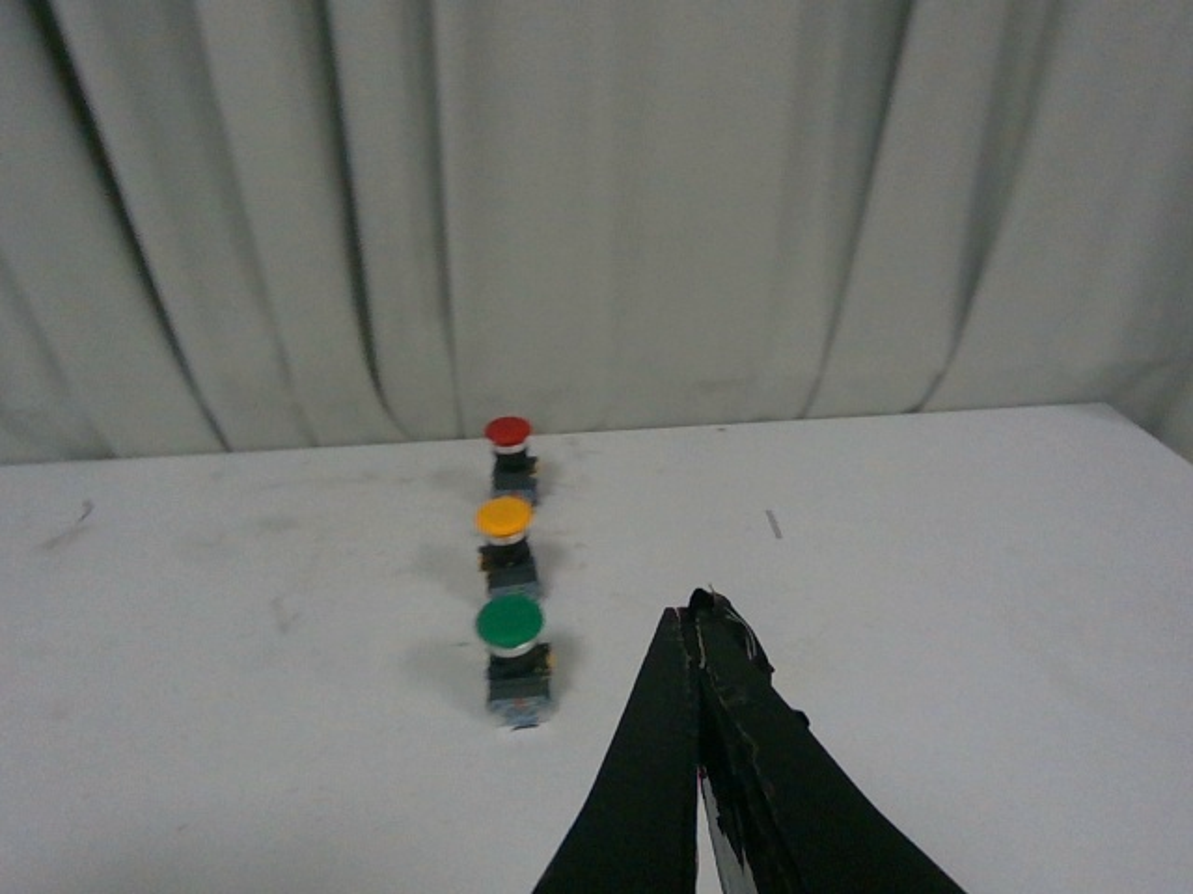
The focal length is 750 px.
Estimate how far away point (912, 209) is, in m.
0.594
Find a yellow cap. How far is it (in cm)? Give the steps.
Pixel: (504, 516)
Endpoints: (476, 516), (530, 516)
Size in pixels = 530 − 476 = 54 px
Physical size ≈ 3.6 cm
Depth = focal length × physical size ÷ size in pixels = 750 × 3.6 ÷ 54 = 50.0 cm
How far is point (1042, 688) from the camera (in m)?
0.453
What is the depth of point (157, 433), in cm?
69.0
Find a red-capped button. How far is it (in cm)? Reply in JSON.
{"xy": [511, 429], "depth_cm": 58.7}
